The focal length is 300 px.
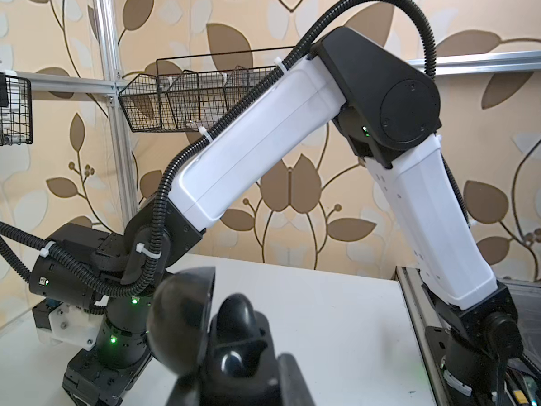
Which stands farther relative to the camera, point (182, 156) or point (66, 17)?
point (66, 17)

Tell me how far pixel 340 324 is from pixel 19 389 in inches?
19.67

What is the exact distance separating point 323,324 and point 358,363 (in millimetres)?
91

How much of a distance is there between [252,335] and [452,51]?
697 millimetres

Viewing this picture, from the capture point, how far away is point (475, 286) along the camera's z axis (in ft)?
1.166

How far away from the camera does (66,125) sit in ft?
2.134

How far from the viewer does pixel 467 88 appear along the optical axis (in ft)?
2.049

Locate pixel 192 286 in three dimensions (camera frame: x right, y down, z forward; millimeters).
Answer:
(-25, 24, 93)

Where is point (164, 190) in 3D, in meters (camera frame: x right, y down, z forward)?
(-0.097, -0.011, 0.267)

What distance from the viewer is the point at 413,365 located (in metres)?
0.466

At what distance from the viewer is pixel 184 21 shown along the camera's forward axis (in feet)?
2.310

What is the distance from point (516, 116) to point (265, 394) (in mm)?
741

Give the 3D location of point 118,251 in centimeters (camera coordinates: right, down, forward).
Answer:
(-15.1, 4.5, 28.6)

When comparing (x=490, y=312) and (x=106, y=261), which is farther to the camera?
(x=490, y=312)

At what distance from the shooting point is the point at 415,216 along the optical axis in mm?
330

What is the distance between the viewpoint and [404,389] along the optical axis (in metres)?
0.428

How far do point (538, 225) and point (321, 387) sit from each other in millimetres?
555

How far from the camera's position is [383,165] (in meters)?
0.317

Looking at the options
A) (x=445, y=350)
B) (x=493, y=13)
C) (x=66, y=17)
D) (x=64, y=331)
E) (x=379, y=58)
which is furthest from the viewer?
(x=66, y=17)

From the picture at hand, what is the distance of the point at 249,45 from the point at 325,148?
282 mm

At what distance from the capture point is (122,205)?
84.4cm

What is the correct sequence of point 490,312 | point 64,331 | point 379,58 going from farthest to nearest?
point 490,312
point 64,331
point 379,58

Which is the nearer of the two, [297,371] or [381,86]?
[297,371]
